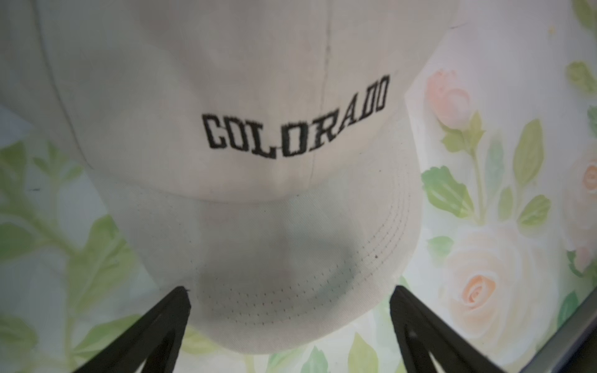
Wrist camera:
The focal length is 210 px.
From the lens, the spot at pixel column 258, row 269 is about 12.2 centimetres away.
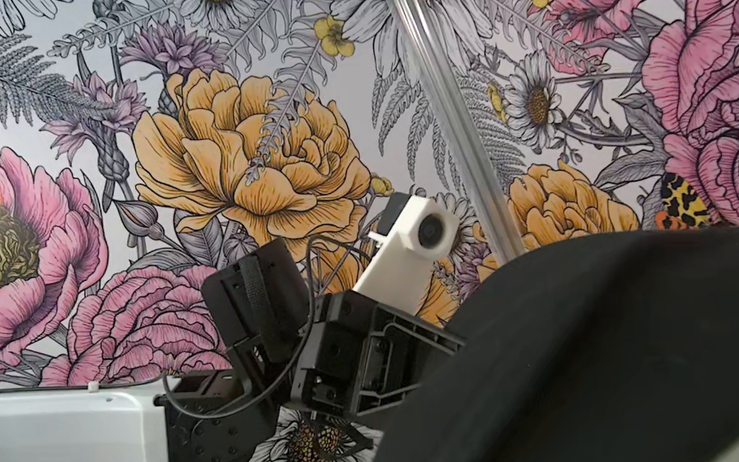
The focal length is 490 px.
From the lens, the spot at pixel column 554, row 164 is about 69.5 centimetres away.
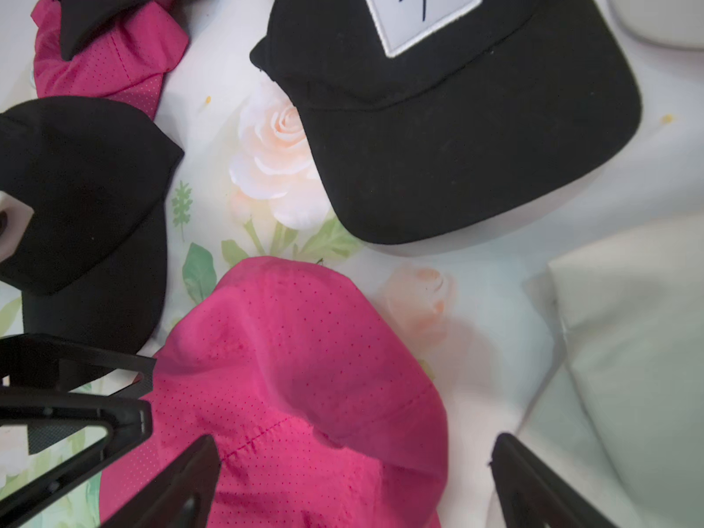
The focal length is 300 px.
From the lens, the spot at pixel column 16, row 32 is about 37.7 centimetres away.
